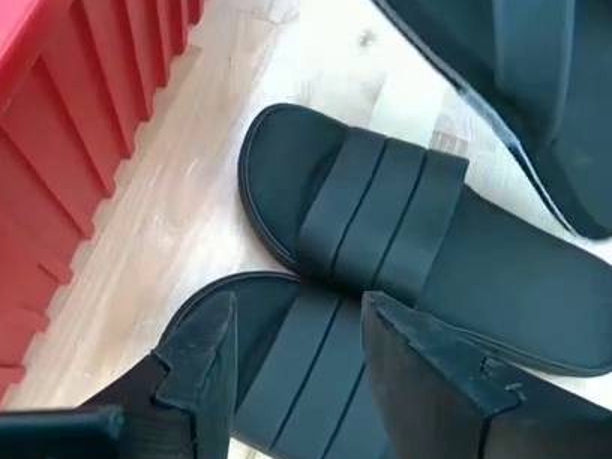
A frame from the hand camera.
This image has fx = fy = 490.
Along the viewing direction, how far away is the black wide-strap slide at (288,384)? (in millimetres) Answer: 247 mm.
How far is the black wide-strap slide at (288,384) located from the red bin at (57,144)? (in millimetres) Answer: 160 mm.
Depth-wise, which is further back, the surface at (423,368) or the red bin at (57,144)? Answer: The red bin at (57,144).
